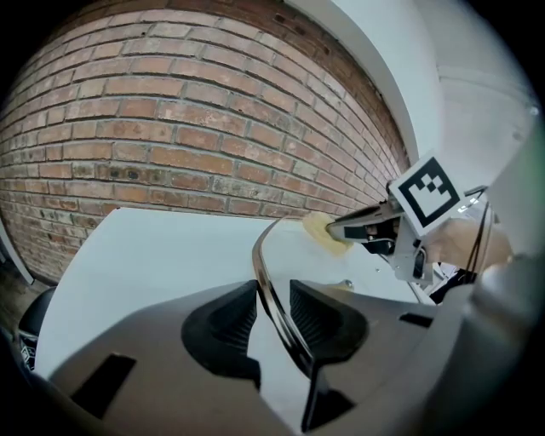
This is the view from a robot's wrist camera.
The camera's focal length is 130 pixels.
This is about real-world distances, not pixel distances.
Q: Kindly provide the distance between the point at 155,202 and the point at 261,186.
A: 338 mm
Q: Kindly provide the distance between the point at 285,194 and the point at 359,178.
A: 475 mm
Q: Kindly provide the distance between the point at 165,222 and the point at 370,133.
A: 882 mm
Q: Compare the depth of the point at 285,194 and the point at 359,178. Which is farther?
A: The point at 359,178
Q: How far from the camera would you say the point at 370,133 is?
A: 492 mm
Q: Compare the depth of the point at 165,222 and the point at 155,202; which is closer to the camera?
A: The point at 165,222
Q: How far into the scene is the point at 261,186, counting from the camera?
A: 422 mm
